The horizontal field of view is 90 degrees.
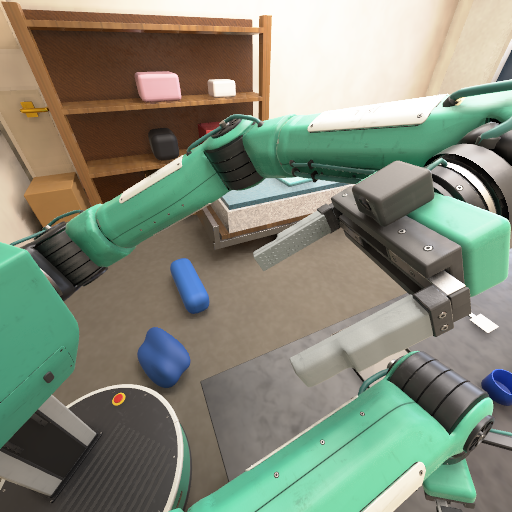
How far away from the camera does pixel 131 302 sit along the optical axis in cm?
174.6

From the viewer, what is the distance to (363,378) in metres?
0.58

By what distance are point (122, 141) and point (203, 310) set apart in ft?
5.71

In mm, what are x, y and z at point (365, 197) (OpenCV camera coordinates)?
(69, -37, 160)

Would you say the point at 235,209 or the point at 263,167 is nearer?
the point at 263,167

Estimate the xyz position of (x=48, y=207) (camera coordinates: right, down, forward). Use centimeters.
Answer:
(-155.0, -36.2, 190.1)

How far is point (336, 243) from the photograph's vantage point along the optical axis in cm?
228.2

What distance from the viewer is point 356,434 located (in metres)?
0.21

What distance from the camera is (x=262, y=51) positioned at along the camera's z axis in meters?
2.03

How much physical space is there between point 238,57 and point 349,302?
7.567ft

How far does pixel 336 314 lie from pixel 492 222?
1.65m

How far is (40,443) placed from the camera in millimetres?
702

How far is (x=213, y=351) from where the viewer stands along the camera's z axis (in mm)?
1463

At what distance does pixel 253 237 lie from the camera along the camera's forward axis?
199.9 cm

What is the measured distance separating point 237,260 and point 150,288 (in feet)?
2.27

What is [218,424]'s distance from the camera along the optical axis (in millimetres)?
521

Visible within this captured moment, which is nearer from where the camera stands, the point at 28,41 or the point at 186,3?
the point at 28,41

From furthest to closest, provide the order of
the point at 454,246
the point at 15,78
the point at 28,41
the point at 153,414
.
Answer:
1. the point at 15,78
2. the point at 28,41
3. the point at 153,414
4. the point at 454,246

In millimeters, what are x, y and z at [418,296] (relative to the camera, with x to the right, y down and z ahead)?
(82, 20, 128)

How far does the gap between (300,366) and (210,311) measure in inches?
63.51

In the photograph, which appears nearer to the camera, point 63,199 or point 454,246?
point 454,246

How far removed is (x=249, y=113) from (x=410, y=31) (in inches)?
83.57

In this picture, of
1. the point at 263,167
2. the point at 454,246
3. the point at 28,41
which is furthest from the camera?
the point at 28,41
